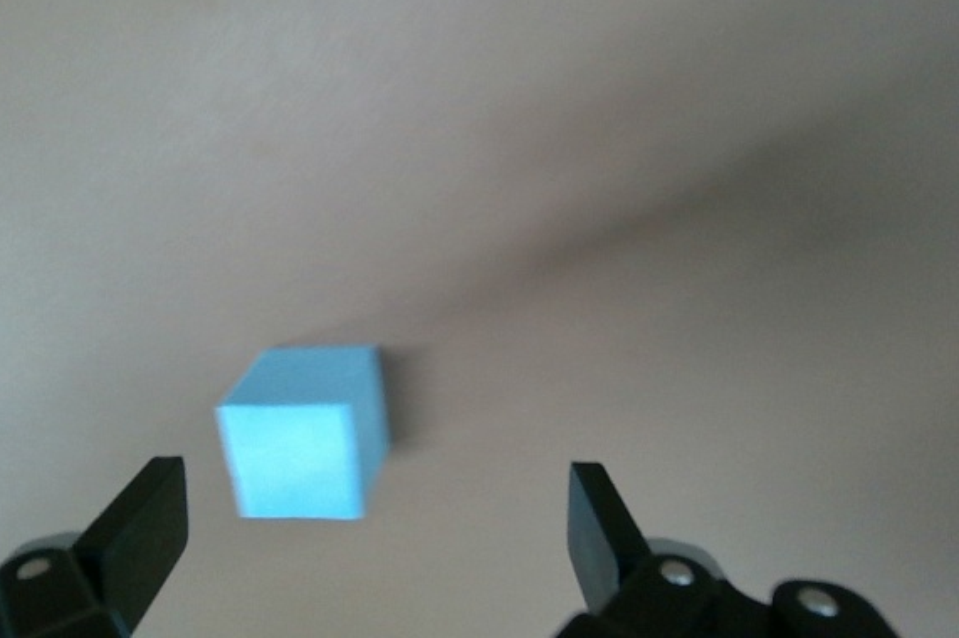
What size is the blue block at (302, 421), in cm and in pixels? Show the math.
True size ≈ 8.2 cm
Edges: (302, 348), (302, 517)
Size in the image = 517 - 348 = 169 px
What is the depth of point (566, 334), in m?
0.321
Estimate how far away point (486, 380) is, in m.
0.334
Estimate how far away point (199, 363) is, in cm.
35.3
